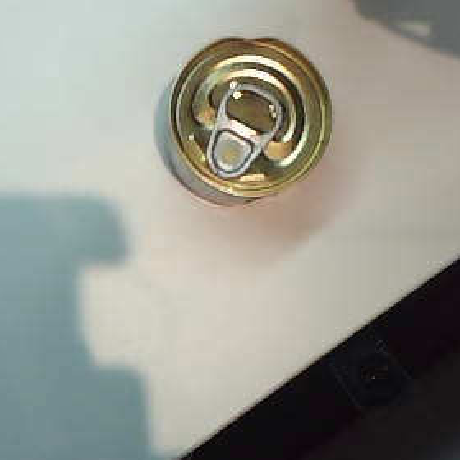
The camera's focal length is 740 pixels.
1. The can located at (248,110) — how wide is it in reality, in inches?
2.1in.
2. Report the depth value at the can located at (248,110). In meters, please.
0.248m.
